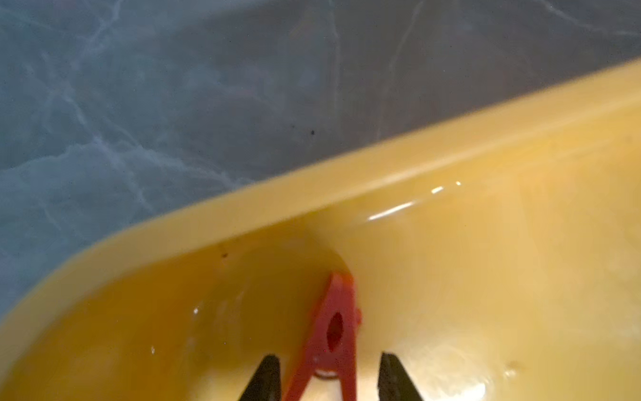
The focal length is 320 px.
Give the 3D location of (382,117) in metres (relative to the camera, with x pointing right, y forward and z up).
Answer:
(0.022, 0.111, 0.028)

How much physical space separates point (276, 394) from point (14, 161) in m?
0.115

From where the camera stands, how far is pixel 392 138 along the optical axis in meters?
0.111

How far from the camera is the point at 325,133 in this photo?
0.112 m

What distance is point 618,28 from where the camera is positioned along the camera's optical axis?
10.7 cm

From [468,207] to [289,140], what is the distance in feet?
0.220

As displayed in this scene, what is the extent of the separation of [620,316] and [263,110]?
0.145 metres

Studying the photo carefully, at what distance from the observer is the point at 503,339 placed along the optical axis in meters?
0.111

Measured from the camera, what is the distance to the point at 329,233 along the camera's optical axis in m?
0.110

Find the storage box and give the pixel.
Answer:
[486, 130]

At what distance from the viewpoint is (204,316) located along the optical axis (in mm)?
111

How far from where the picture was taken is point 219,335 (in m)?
0.111

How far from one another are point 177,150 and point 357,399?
0.099 m

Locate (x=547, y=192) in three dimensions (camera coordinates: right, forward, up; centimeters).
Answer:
(8.0, 10.9, 0.3)

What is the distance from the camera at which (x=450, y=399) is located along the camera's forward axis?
0.370 feet
